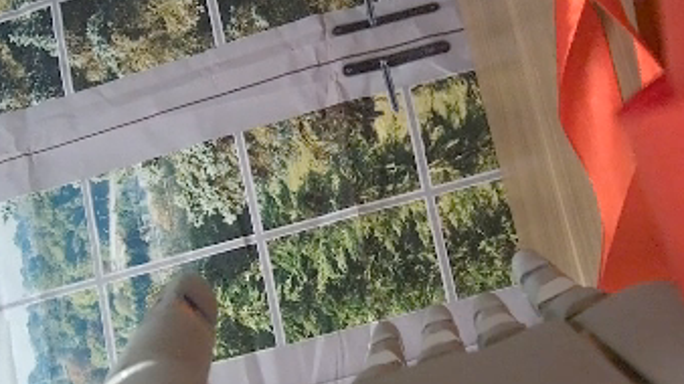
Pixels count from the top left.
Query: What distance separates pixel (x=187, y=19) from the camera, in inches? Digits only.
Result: 22.7
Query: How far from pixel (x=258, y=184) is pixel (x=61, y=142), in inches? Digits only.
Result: 9.9
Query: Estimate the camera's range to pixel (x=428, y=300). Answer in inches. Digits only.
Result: 19.3
